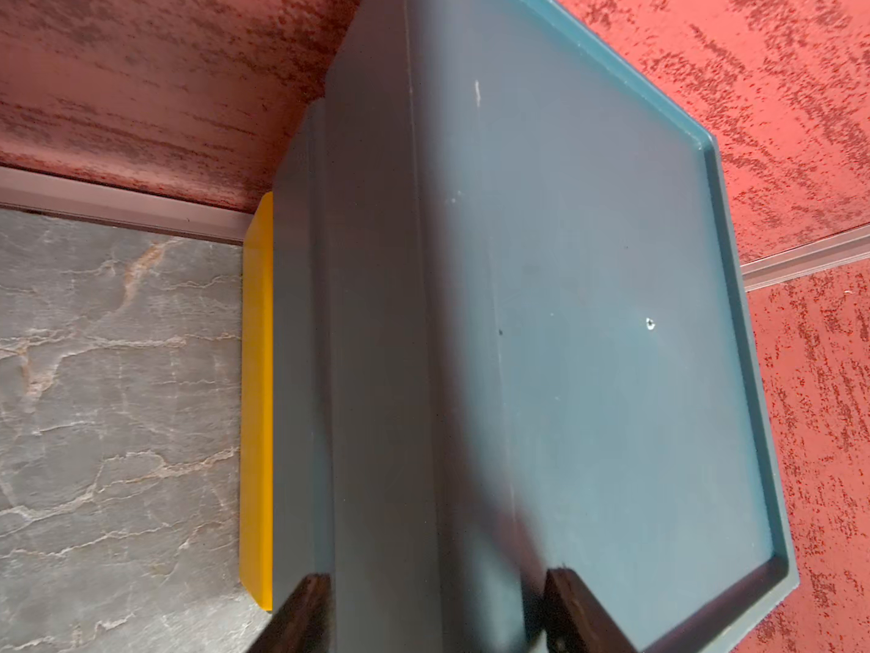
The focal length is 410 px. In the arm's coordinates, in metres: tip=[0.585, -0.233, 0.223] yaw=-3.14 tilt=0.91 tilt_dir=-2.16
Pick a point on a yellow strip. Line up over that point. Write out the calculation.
Yellow strip: at (257, 243)
Where the gripper would land: (438, 591)
Error right in the image ≈ -0.020 m
Error up in the image ≈ 0.146 m
Image right, in the arm's axes = (cos(yaw), sin(yaw)) = (cos(-3.14), sin(-3.14)) = (-1.000, -0.002)
Image up, in the arm's axes = (-sin(yaw), cos(yaw)) = (0.002, -1.000)
Move = error right · image right + error up · image up = -0.020 · (-1.000, -0.002) + 0.146 · (0.002, -1.000) = (0.020, -0.146) m
Target = tip + move = (0.585, -0.233) + (0.020, -0.146) = (0.605, -0.379) m
Distance to move = √(0.020² + (-0.146)²) = 0.147 m
Lined up already (within 0.02 m)? 0.147 ≥ 0.02, so no
